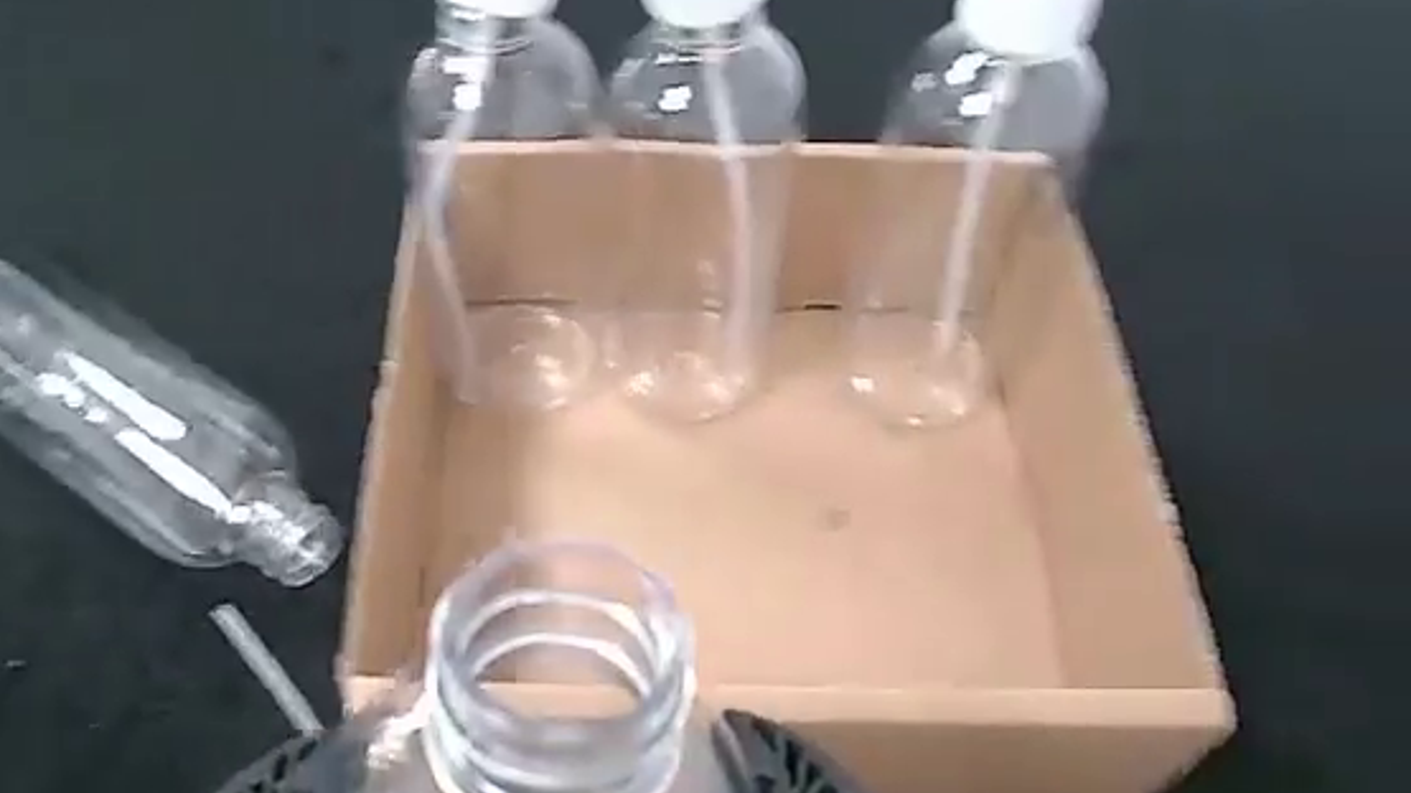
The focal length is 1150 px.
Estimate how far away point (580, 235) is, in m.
0.257
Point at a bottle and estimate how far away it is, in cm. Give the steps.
Pixel: (708, 90)
Opposite edges: (624, 189), (786, 189)
Span in the image = 786 − 624 = 162 px
Actual span ≈ 3.4 cm
Distance = focal length × actual span ÷ span in the image = 1150 × 3.4 ÷ 162 = 24.1 cm
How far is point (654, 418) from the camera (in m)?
0.276
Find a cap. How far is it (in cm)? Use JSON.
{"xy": [1023, 6], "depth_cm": 20.7}
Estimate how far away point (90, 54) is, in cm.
34.2
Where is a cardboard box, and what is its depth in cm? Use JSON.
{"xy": [962, 606], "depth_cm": 25.2}
